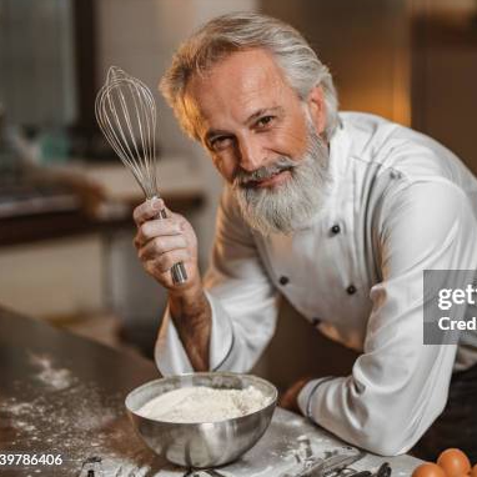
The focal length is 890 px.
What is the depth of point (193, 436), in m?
1.167
